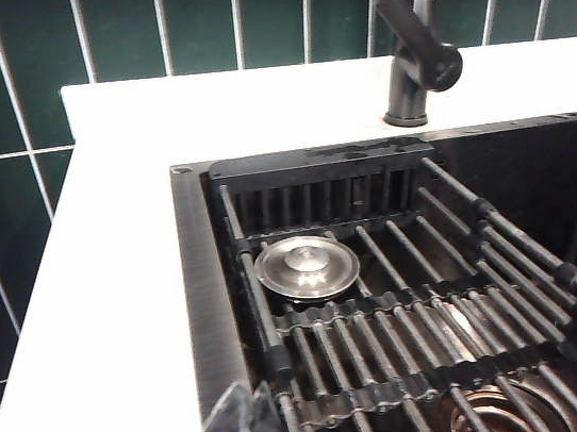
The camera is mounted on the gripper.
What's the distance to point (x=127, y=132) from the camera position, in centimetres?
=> 53 centimetres
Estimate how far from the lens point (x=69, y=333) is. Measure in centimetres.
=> 26 centimetres
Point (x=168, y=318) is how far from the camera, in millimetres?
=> 267 millimetres
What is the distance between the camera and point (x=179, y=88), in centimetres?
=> 52 centimetres
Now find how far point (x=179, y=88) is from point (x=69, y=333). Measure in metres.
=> 0.33 metres
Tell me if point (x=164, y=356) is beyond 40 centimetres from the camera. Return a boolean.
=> false
